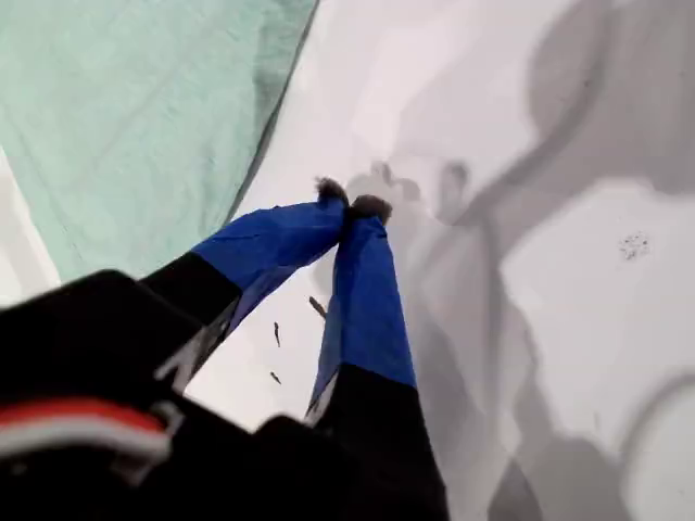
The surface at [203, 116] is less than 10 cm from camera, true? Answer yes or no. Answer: no
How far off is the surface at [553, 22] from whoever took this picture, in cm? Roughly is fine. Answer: about 16 cm
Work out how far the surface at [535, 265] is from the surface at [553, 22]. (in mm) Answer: about 74 mm
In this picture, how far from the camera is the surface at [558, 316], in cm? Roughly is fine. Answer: about 17 cm
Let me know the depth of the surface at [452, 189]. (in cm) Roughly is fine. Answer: about 19 cm
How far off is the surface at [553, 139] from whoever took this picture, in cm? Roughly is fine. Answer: about 17 cm
